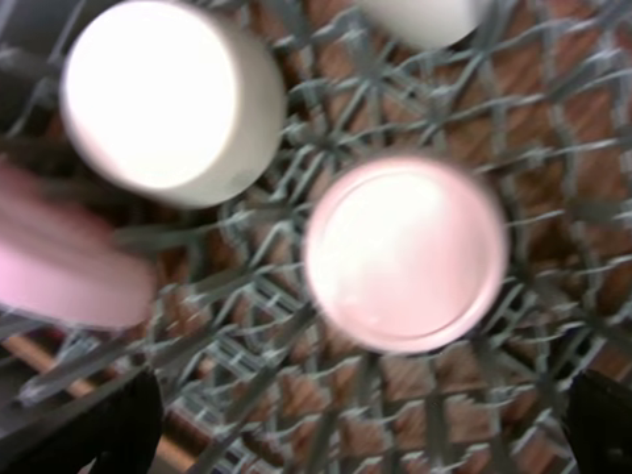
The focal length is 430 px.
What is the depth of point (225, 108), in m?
0.214
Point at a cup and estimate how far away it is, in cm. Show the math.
Pixel: (173, 91)
Edges: (67, 60), (278, 144)
Apparent size = √((278 − 67)² + (144 − 60)²) = 227 px
True size ≈ 11.5 cm
Distance from the camera = focal length × true size / apparent size = 430 × 11.5 / 227 = 21.8 cm
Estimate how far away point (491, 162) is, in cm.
28.1
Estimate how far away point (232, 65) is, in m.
0.212
